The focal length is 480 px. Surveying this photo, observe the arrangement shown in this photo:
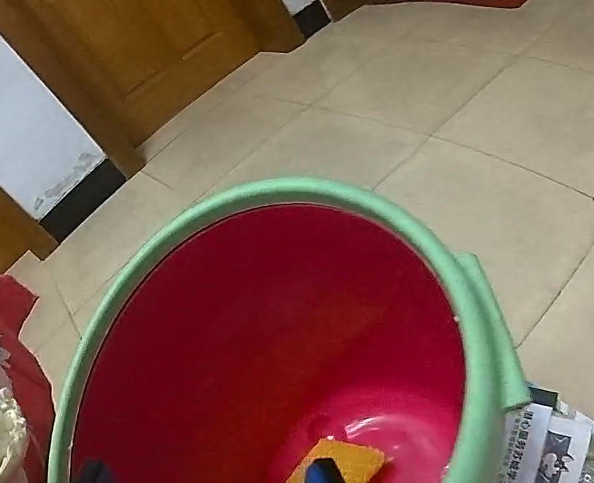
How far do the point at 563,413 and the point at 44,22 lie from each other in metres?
1.925

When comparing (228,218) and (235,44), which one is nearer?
(228,218)

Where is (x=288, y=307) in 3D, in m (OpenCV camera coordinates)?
(-0.006, 0.045, 0.326)

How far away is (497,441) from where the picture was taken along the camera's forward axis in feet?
0.483

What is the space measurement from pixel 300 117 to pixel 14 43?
3.233 feet

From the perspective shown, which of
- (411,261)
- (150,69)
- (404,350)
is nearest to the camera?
(411,261)

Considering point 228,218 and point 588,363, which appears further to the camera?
point 588,363

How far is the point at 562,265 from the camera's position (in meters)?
0.766

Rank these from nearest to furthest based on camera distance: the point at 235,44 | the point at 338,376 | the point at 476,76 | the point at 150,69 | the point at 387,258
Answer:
the point at 387,258
the point at 338,376
the point at 476,76
the point at 150,69
the point at 235,44

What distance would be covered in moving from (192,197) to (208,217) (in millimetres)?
1186

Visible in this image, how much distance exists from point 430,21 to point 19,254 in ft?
6.200

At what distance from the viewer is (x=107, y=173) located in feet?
5.557

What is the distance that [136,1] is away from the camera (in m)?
1.716

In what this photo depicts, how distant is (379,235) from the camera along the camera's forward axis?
0.779 ft

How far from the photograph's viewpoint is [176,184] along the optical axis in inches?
60.58

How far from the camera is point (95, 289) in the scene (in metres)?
1.325

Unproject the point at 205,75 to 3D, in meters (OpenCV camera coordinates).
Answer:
(-0.369, -0.747, 2.011)

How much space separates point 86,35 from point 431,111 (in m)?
1.302

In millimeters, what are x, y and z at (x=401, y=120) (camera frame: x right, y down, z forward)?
(290, -337, 1272)

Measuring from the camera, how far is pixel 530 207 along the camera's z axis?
889 millimetres

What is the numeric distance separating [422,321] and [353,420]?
0.174 m

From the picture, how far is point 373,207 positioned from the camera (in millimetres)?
223

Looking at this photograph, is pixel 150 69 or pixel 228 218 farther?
pixel 150 69
